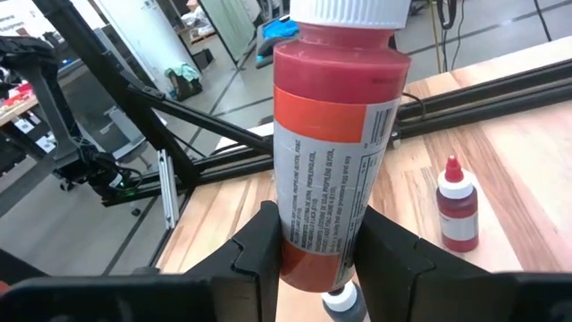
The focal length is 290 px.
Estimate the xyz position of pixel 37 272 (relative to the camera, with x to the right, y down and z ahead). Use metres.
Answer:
(-1.433, 0.633, 1.643)

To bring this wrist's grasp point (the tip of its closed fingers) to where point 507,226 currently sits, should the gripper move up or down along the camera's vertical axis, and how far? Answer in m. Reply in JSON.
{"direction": "down", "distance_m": 0.051}

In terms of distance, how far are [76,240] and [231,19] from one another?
3.388m

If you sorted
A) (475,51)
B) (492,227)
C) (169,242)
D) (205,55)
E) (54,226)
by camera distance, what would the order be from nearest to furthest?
(492,227), (169,242), (475,51), (54,226), (205,55)

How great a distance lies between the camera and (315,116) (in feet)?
0.212

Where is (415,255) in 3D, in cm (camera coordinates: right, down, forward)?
(2.9, 2.1, 6.5)

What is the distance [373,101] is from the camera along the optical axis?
0.062 meters

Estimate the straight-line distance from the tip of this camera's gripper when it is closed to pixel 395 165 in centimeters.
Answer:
36.2

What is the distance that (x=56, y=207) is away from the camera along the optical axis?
3036mm

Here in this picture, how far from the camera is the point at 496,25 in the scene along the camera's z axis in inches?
95.07

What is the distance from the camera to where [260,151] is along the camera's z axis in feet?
1.759

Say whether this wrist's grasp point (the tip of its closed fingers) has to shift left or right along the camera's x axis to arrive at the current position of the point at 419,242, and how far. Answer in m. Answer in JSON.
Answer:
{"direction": "right", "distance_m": 0.023}

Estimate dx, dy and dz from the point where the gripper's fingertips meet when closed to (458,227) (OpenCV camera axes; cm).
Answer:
(15.8, 4.6, 17.3)

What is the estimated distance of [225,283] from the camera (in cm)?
4.0

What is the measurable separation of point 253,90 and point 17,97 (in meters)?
2.354

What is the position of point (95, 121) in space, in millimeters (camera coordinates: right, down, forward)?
(-1294, -278, 1930)

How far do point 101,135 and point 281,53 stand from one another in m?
2.238

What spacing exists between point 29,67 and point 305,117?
2.483 ft

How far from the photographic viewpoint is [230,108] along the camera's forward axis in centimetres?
325.6

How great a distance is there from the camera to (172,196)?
0.559 meters

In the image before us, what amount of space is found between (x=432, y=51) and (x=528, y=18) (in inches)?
30.06

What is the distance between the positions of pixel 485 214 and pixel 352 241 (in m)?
0.317

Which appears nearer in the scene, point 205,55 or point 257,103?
point 257,103

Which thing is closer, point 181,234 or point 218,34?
point 181,234

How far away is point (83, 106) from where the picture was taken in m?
1.919

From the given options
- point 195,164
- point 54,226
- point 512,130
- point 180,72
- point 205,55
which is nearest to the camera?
point 512,130

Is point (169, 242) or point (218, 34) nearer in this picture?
point (169, 242)
